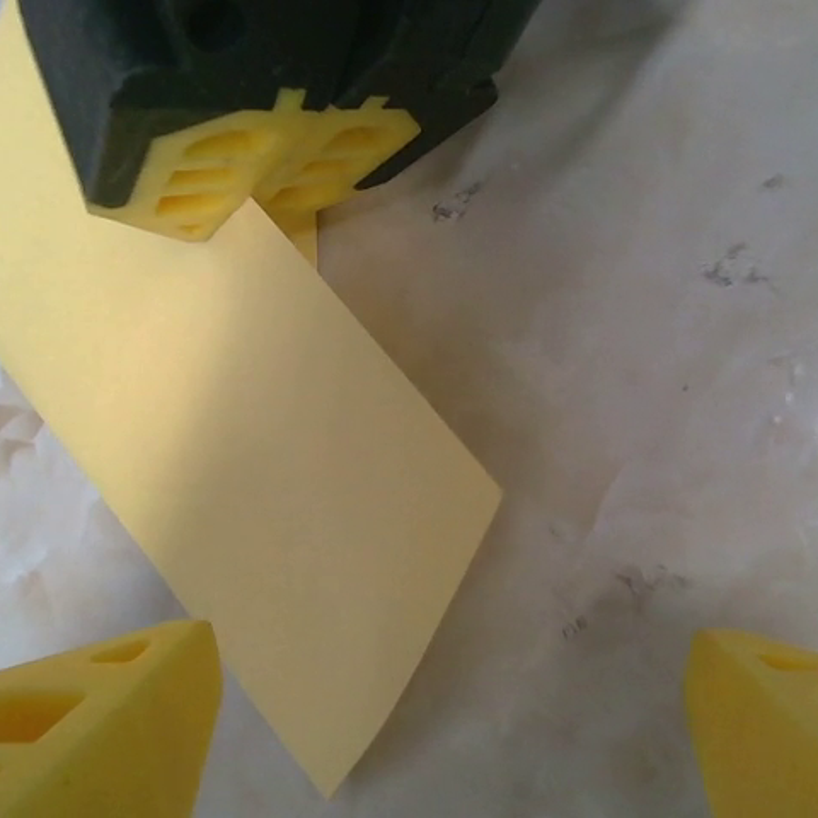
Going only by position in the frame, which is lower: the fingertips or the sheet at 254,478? the fingertips
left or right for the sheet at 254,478 left
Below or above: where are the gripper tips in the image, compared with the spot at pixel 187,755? above
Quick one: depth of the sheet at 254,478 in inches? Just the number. 5.1
